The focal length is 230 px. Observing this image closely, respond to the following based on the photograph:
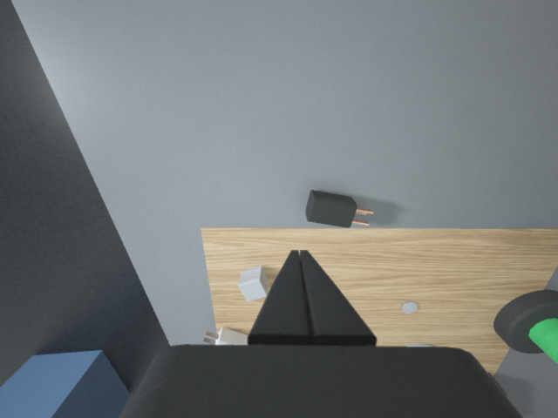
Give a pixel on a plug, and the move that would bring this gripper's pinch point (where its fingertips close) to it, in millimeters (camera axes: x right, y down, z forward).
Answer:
(333, 209), offset (38, -30, 73)

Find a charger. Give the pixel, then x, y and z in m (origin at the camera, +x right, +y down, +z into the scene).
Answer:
(226,338), at (-0.068, 0.166, 0.294)

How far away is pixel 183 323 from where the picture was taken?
0.308 metres

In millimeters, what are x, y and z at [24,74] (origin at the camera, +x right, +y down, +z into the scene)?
(-820, -435, 738)

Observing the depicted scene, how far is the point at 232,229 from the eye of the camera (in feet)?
0.821

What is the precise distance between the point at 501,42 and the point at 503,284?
26.0 centimetres

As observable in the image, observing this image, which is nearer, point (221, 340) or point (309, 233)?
point (309, 233)

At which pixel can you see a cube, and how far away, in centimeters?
(254, 283), 24.7 centimeters

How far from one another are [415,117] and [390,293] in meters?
0.203

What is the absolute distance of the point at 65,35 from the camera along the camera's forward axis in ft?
0.601

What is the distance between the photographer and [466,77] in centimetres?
19.2

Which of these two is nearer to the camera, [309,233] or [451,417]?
[451,417]

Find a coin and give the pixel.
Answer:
[409, 306]

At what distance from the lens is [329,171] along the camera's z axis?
0.224m

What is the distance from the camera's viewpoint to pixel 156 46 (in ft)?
0.609

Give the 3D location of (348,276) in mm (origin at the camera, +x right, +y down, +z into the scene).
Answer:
(83, 81, 273)

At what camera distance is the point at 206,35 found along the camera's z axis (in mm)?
182

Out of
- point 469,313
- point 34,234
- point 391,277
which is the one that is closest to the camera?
point 391,277

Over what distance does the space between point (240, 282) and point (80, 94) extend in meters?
0.230

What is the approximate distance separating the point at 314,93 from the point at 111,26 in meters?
0.170

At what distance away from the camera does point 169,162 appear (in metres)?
0.223
